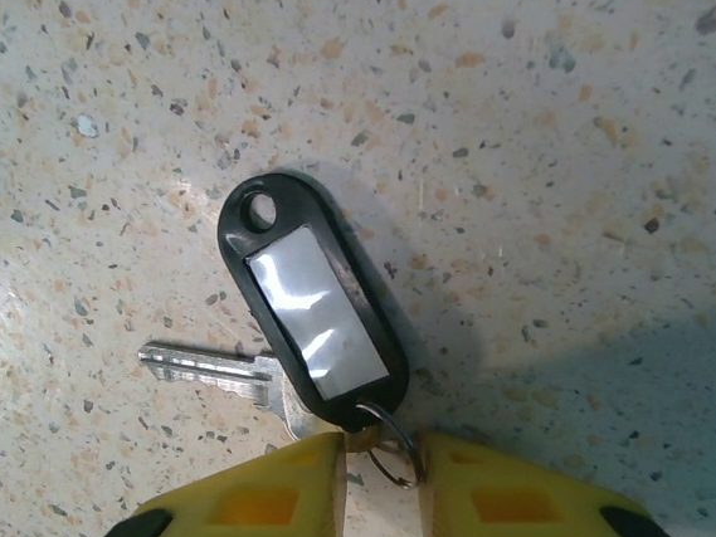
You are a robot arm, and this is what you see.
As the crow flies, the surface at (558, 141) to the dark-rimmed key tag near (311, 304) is 1.9 inches.
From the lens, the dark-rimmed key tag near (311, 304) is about 3.4 inches away.
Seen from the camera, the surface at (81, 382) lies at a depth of 4.5 inches.
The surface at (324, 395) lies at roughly 3.6 inches from the camera.
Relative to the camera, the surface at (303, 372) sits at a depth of 3.5 inches.
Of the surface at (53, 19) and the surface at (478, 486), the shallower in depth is the surface at (478, 486).
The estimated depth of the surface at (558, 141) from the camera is 2.8 inches.
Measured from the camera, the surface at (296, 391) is 3.7 inches away.
